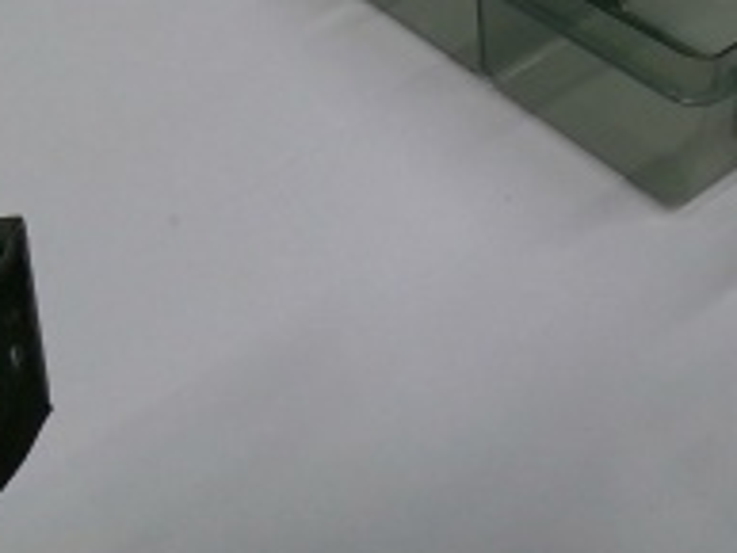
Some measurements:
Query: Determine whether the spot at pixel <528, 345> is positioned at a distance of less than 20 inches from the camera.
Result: Yes.
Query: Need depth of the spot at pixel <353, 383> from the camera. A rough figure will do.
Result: ~7 inches.
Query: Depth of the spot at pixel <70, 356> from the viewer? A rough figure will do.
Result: ~7 inches.
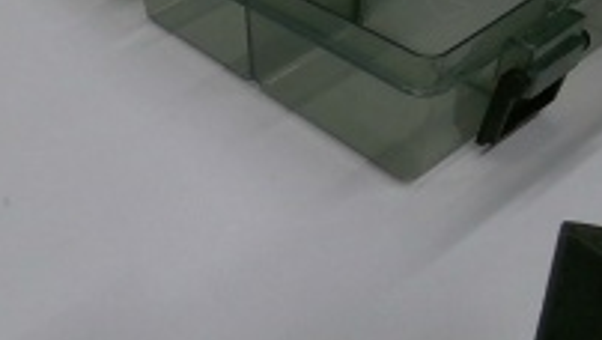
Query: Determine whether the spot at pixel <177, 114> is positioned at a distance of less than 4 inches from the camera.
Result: No.
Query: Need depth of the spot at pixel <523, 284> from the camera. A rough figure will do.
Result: ~6 inches.
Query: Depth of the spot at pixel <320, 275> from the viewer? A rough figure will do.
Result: ~6 inches.
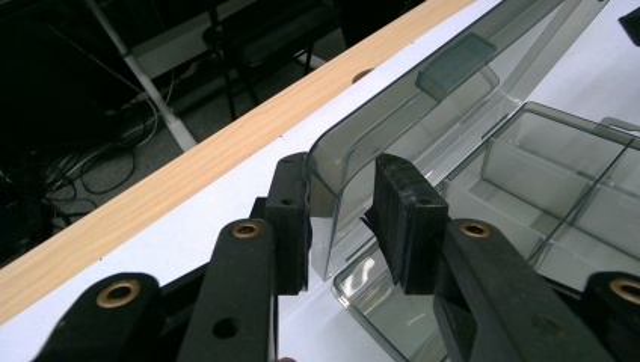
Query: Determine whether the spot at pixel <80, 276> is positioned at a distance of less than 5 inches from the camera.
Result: No.
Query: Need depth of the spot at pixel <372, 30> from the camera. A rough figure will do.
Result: ~46 inches.
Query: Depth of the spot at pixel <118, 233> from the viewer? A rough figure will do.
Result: ~13 inches.
